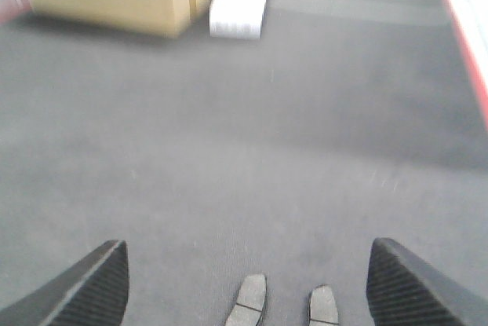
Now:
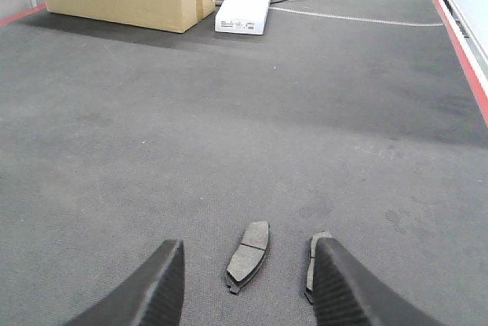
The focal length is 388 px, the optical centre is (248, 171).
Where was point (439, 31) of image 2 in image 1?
[445, 26]
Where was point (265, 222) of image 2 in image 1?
[262, 275]
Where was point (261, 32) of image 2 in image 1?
[258, 37]
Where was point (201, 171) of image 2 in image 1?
[194, 210]
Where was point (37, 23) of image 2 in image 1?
[21, 27]
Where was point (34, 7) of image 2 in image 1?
[20, 9]
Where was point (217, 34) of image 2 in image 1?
[212, 40]
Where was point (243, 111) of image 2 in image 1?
[239, 134]
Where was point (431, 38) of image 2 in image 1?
[438, 37]
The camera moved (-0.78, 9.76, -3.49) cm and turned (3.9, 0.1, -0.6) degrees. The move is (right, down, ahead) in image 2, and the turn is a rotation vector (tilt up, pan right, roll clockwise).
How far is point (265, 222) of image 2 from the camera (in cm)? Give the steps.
Match in image 1: (262, 275)
Lens distortion: small
Corrected for the turn = (262, 275) rotated by (-3.9, -0.1, 0.6) degrees = (260, 304)
Shift in y = 304 − 222 = 82 px
Pixels from centre = 304 − 171 = 133 px
Depth = (focal length × move down − pixels from centre × move ahead) ÷ shift = (388 × 9.76 − 133 × (-3.49)) ÷ 82 = (3786.88 − (-464.17)) ÷ 82 = 4251.05 ÷ 82 = 51.8 cm
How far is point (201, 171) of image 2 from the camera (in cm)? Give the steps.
Match in image 1: (194, 210)
Lens distortion: small
Corrected for the turn = (194, 210) rotated by (-3.9, -0.1, 0.6) degrees = (192, 236)
Shift in y = 236 − 171 = 65 px
Pixels from centre = 236 − 171 = 65 px
Depth = (focal length × move down − pixels from centre × move ahead) ÷ shift = (388 × 9.76 − 65 × (-3.49)) ÷ 65 = (3786.88 − (-226.85)) ÷ 65 = 4013.73 ÷ 65 = 61.7 cm
